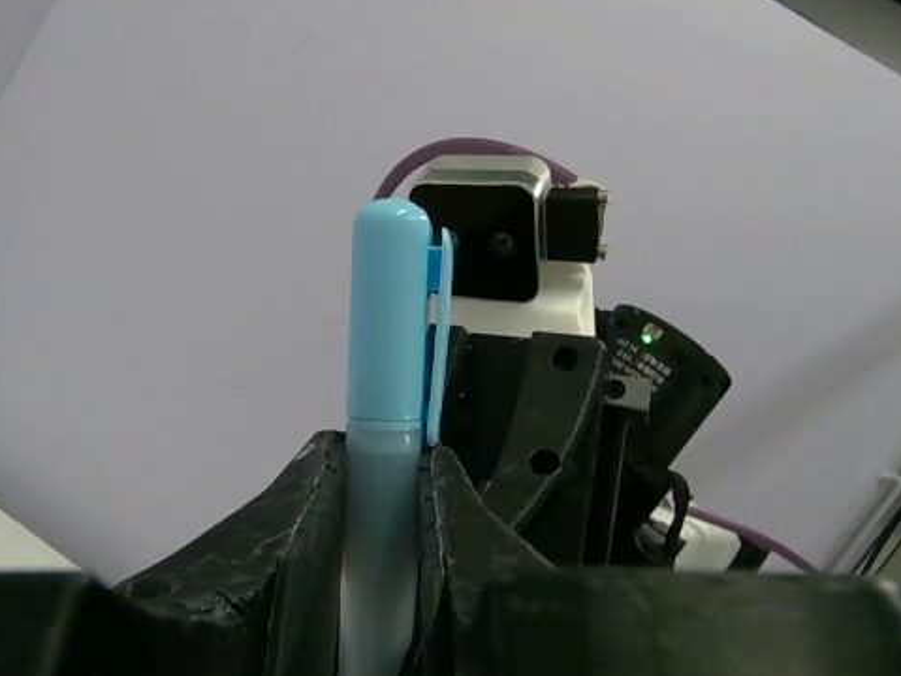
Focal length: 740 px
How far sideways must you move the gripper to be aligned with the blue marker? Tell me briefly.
0.003 m to the right.
